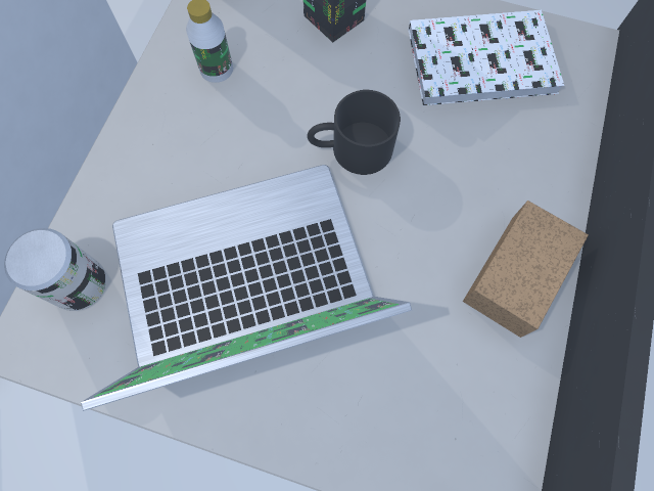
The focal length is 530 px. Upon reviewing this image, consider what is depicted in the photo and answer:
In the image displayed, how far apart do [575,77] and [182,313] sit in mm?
676

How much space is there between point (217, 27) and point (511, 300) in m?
0.53

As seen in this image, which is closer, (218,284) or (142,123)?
(218,284)

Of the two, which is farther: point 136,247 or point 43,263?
point 136,247

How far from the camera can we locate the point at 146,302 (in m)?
0.67

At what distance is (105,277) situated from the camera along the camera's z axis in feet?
2.25

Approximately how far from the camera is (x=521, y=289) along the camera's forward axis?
0.63m

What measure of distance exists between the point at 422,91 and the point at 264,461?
558 mm

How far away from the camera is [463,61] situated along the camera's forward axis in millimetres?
789

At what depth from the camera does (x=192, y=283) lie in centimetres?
67.8

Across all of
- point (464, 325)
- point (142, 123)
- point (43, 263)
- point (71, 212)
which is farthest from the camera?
point (142, 123)

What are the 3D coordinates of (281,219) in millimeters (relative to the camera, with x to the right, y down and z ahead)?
(-61, -35, 710)

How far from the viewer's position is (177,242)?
69.8 cm

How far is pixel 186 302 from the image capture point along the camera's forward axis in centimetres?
67.1

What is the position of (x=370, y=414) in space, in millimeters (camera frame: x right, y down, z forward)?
(53, 205, 638)

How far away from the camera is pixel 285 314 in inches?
26.24

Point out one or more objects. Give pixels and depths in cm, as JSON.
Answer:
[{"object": "box", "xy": [525, 269], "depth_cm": 63.9}, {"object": "book", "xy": [483, 57], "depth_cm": 79.1}, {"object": "bottle", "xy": [208, 42], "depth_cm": 71.8}, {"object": "mug", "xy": [362, 127], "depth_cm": 76.9}]

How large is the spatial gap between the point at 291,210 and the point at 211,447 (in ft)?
1.03
